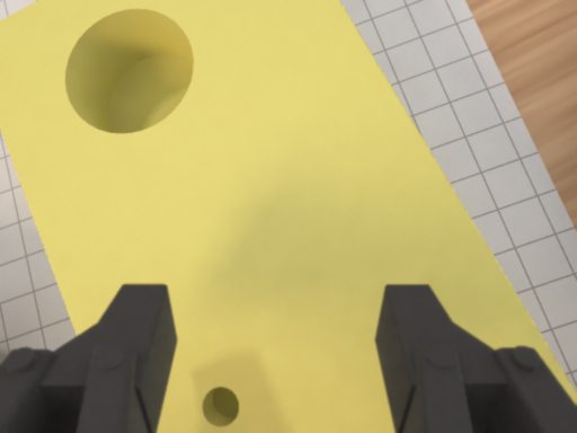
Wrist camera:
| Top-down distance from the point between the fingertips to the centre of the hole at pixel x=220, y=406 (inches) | 1.1 in |
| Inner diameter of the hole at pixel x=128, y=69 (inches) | 1.6 in |
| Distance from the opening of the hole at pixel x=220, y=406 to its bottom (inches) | 0.4 in |
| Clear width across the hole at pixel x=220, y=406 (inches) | 0.4 in |
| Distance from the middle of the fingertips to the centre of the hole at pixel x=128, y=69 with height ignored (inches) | 3.4 in |
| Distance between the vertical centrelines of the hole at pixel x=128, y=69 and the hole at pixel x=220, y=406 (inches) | 3.9 in |
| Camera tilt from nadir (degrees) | 12° |
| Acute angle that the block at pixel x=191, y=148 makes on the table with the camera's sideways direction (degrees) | 64° |
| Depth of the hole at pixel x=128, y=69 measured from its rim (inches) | 1.0 in |
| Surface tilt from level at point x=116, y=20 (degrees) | 90° |
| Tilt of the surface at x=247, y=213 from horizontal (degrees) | 0° |
